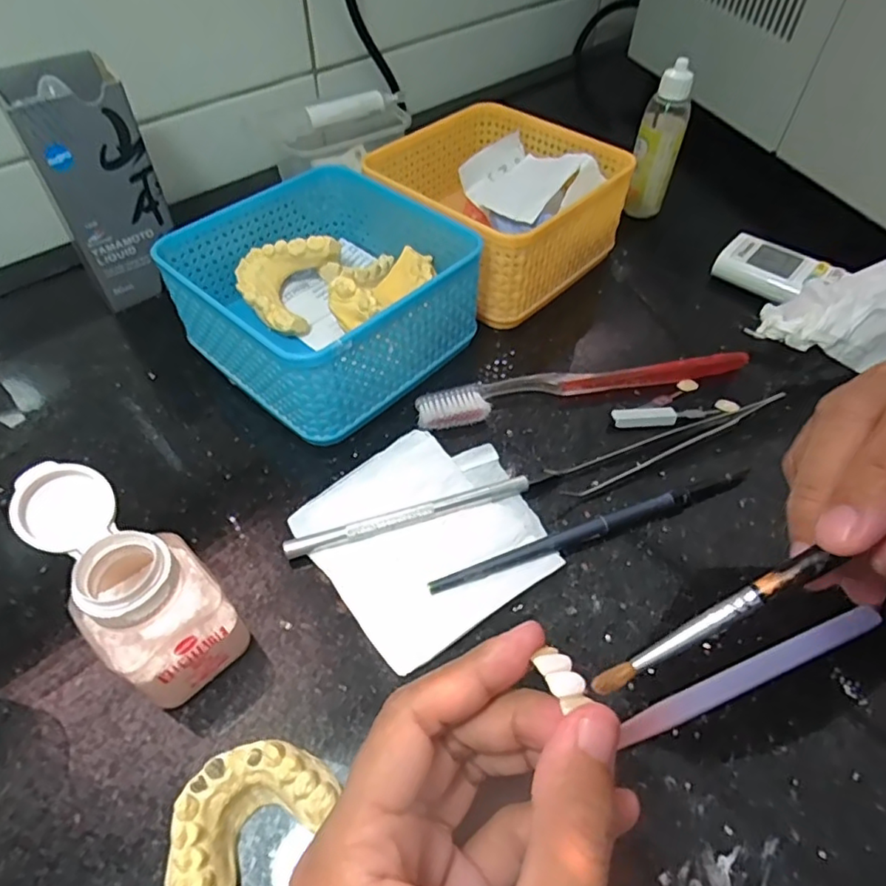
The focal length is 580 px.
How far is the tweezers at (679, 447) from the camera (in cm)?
29.6
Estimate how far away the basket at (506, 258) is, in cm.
38.4
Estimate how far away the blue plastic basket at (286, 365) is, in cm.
32.3
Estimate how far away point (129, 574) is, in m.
0.185
